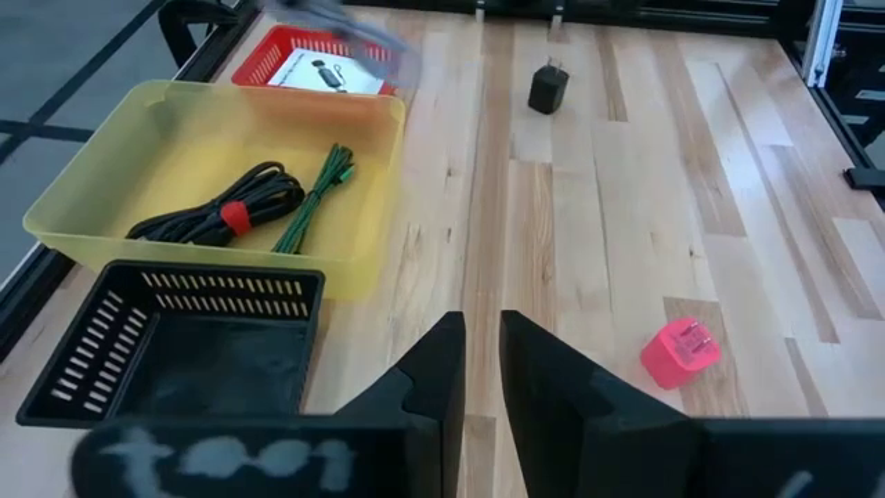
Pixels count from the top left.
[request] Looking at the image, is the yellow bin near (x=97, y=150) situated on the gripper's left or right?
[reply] Left.
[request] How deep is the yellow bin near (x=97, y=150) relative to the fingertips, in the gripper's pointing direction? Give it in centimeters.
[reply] ~27.8 centimeters.
